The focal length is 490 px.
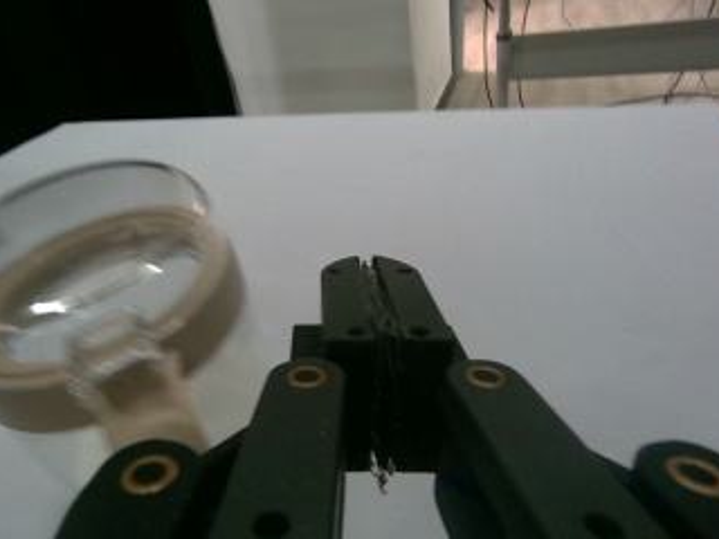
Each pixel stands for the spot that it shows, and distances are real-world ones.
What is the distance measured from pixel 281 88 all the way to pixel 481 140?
4.941ft

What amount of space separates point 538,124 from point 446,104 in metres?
1.77

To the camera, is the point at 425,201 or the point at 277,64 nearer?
the point at 425,201

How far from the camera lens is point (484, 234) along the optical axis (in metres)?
0.28

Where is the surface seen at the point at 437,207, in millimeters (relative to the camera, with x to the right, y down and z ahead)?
(49, -39, 316)

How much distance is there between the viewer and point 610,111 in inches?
15.61

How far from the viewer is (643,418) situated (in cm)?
18.2

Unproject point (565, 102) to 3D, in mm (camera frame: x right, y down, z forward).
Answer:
(832, -682, 2041)

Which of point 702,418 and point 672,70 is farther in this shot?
point 672,70

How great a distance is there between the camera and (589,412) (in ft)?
0.61

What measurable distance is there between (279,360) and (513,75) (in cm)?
154.4

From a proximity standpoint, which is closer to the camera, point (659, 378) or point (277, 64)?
point (659, 378)

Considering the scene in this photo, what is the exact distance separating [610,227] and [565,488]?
25.4 cm

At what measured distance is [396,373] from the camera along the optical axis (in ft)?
0.27

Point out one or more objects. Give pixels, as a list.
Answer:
- jar (79,308)

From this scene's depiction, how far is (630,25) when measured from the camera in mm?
1394

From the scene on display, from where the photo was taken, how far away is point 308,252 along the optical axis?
0.970ft

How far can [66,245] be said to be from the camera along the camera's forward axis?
153 millimetres
